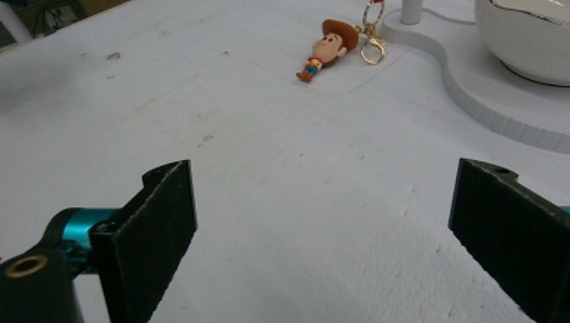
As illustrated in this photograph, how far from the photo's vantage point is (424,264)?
0.553 feet

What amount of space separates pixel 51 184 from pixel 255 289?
0.646 feet

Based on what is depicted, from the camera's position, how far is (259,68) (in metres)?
0.331

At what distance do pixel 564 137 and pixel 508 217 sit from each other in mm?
177

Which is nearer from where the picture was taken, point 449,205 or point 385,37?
point 449,205

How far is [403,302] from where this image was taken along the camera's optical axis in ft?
0.516

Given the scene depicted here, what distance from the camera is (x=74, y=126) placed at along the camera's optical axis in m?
0.310

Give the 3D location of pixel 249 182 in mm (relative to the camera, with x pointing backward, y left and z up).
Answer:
(-225, 25, -15)

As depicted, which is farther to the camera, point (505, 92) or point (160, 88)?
point (160, 88)

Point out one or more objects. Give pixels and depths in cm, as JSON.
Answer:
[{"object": "doll", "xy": [326, 46], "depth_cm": 30.3}]

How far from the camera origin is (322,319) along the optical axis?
15.8 centimetres

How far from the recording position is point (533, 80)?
23.7 centimetres

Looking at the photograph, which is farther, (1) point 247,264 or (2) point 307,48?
(2) point 307,48

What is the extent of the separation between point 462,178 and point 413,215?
0.102 m

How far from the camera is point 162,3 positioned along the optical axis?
52.7 cm

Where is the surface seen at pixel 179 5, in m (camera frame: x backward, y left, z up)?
(-0.506, 0.165, 0.245)

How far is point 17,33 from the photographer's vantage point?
176.6 centimetres

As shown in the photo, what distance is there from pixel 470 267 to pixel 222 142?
0.613ft
